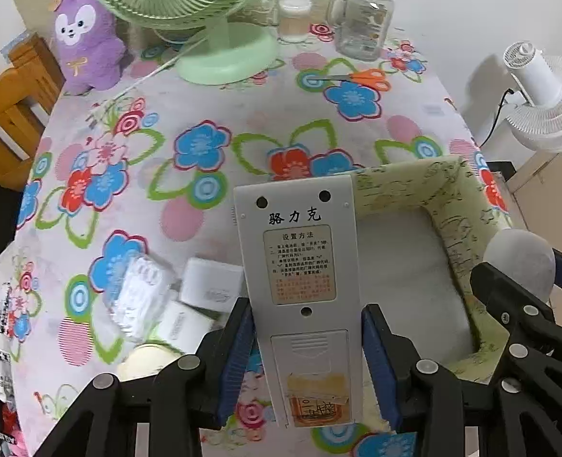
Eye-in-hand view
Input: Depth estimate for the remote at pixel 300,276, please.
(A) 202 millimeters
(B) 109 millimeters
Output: (B)
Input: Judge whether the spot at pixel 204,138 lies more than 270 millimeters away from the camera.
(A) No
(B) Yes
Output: (B)
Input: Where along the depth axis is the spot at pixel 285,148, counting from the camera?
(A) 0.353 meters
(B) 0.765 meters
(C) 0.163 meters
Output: (A)
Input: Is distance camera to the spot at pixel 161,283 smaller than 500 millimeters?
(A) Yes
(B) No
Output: (A)
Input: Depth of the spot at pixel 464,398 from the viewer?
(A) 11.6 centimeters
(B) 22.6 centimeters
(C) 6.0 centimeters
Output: (C)
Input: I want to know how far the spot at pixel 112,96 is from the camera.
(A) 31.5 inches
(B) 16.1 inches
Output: (B)
